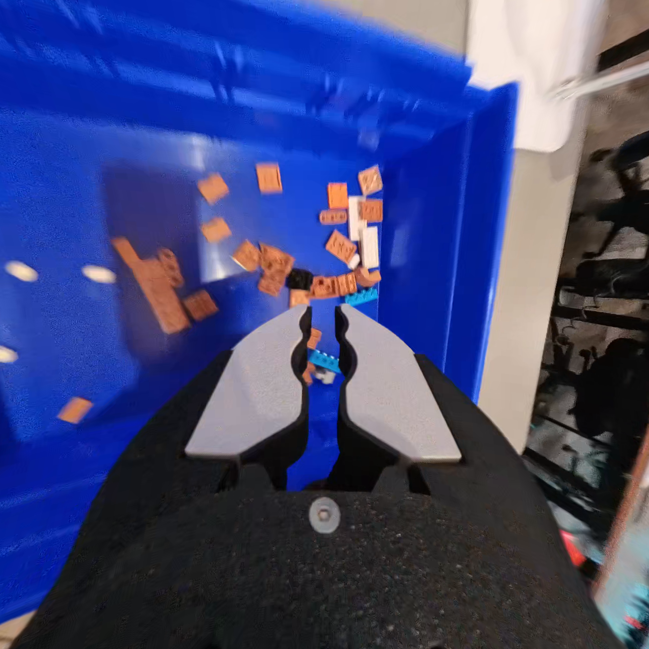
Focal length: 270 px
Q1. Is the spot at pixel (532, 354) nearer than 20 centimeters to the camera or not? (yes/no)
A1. No.

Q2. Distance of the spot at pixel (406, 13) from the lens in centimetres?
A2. 21.2 centimeters.

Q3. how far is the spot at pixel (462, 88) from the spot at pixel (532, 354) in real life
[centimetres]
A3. 38.3 centimeters.

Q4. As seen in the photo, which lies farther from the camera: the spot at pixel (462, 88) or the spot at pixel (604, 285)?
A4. The spot at pixel (604, 285).

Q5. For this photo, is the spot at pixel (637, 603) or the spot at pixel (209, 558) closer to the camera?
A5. The spot at pixel (209, 558).

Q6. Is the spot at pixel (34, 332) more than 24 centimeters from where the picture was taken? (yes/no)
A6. No.

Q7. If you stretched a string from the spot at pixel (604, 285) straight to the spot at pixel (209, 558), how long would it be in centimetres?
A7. 203.5 centimeters.

